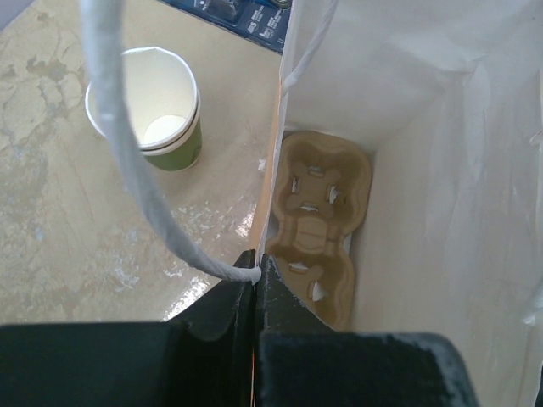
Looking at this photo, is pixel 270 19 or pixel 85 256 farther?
pixel 270 19

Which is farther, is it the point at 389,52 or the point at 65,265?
the point at 65,265

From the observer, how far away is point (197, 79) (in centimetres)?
40.5

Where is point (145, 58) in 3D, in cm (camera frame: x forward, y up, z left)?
(27.4, 12.4, 11.0)

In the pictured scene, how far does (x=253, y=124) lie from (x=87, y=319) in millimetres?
286

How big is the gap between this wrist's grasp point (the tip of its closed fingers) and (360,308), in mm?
204

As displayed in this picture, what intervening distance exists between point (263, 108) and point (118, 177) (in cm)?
18.9

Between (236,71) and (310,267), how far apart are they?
0.838ft

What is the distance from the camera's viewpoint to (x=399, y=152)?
305mm

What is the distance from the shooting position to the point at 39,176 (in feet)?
1.22

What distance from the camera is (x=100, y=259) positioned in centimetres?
36.2

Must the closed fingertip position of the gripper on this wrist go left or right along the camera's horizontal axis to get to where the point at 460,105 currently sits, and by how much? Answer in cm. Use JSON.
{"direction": "right", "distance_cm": 13.7}

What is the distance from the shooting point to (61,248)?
361 millimetres

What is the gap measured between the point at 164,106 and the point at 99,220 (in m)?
0.15

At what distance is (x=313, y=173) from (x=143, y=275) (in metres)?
0.22

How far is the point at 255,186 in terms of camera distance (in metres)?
0.39

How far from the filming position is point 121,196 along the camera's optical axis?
0.38m

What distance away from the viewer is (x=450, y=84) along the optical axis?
0.785 ft

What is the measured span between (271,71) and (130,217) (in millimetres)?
246

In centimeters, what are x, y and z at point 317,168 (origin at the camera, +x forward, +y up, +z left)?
(36.7, 4.2, -4.5)

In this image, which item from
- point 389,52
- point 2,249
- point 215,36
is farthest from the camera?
point 215,36

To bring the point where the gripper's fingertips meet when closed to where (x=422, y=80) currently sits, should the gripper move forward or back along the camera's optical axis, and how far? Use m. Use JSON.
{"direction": "forward", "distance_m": 0.099}

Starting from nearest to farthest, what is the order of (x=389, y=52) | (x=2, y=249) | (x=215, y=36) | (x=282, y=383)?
1. (x=282, y=383)
2. (x=389, y=52)
3. (x=2, y=249)
4. (x=215, y=36)

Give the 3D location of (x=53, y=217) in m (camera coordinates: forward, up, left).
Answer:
(0.366, -0.013, 0.250)

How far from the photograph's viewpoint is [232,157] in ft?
1.29

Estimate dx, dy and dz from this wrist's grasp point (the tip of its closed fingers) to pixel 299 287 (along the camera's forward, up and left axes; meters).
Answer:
(0.211, -0.064, -0.032)

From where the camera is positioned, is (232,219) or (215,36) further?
(215,36)
